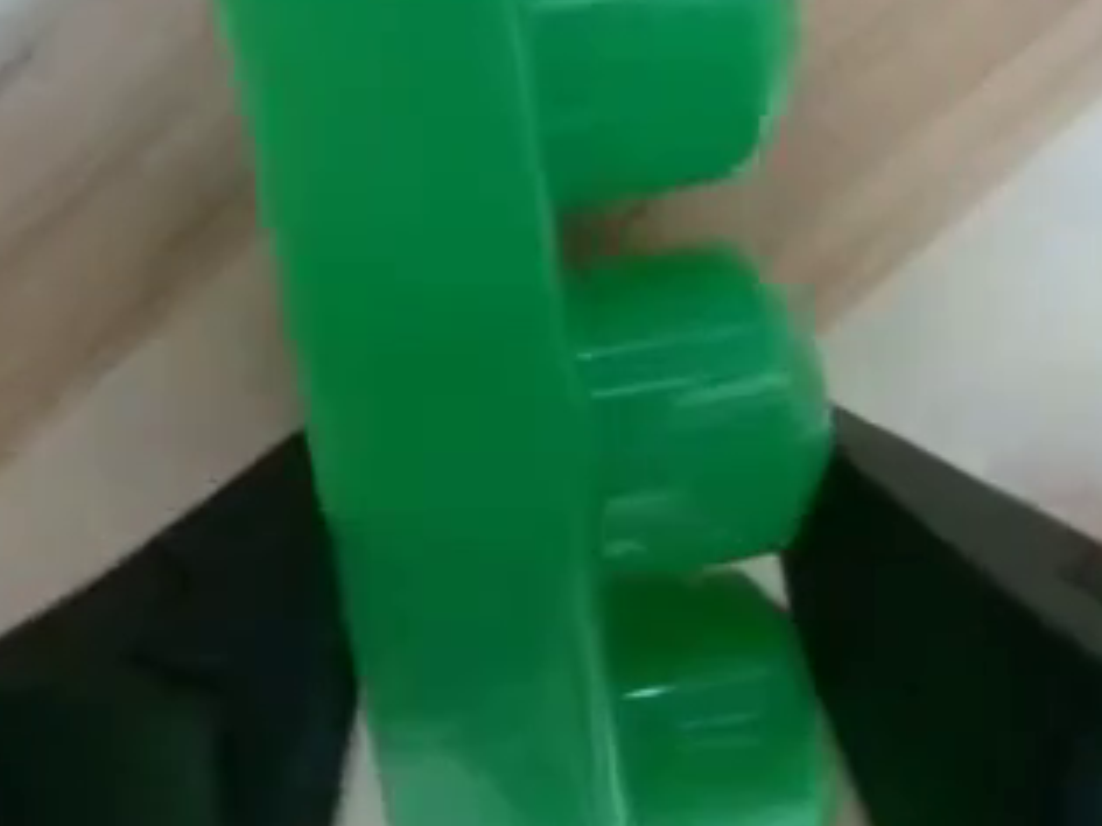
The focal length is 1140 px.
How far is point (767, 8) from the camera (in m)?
0.078
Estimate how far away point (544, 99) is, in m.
0.077
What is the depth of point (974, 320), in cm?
11.2
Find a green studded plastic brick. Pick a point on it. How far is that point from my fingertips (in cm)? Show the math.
Where the fingertips would meet: at (591, 450), depth: about 11.0 cm
Green studded plastic brick: at (505, 19), depth: about 7.2 cm
Forward = object depth - fingertip depth = 7.2 - 11.0 = -3.8 cm
Right of the fingertips: about -0.9 cm
Down from the fingertips: about -3.4 cm
Distance = sqrt(forward^2 + right^2 + down^2) = sqrt((-3.8)^2 + (-0.9)^2 + (-3.4)^2) = 5.2 cm
